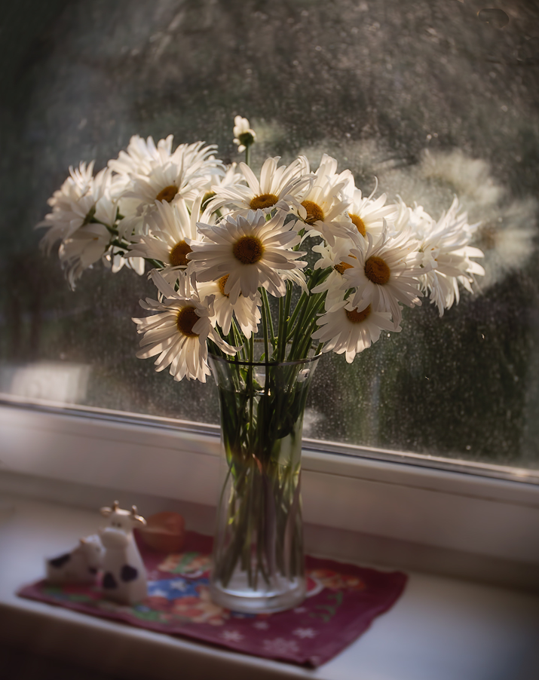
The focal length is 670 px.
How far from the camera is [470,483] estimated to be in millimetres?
759

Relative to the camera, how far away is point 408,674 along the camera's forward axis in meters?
0.61

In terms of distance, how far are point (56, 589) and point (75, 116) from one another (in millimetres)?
640

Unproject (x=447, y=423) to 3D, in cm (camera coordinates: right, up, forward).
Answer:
(21, -10, 79)

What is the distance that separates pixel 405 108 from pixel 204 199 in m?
0.29

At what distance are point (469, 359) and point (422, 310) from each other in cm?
8

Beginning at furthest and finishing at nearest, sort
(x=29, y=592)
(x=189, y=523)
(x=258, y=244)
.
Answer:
(x=189, y=523), (x=29, y=592), (x=258, y=244)

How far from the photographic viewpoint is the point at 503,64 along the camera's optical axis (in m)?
0.75

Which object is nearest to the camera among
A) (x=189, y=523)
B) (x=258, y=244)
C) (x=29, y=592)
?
(x=258, y=244)

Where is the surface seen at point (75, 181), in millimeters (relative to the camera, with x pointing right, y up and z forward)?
(-210, 171, 716)

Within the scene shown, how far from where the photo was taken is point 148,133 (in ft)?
2.99

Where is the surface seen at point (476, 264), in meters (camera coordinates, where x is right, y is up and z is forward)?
(0.22, 0.08, 0.70)

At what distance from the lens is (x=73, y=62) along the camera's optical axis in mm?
956

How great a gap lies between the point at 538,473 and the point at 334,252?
383mm

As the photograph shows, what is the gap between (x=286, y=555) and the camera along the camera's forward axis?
2.25ft

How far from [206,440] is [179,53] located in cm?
52

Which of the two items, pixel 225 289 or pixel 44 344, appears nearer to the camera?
pixel 225 289

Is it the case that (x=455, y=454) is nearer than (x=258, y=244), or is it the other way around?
(x=258, y=244)

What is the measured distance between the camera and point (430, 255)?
0.63m

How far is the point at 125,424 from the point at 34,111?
488 millimetres

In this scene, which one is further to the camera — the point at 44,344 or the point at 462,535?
the point at 44,344

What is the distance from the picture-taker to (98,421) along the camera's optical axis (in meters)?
0.94

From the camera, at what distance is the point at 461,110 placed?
76cm
